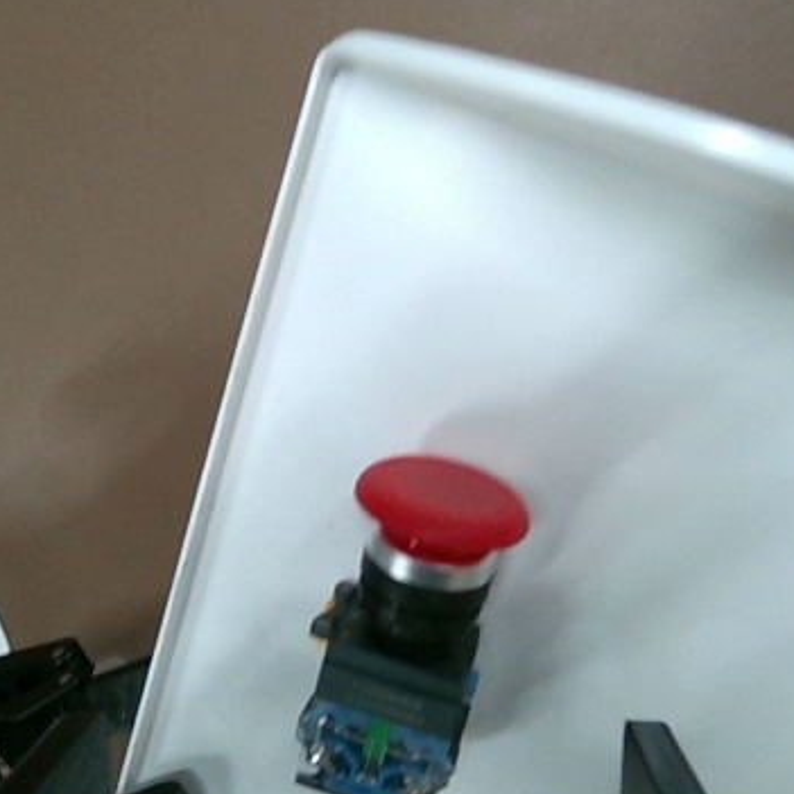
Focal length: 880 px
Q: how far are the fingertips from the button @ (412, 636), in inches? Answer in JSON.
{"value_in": 1.6}
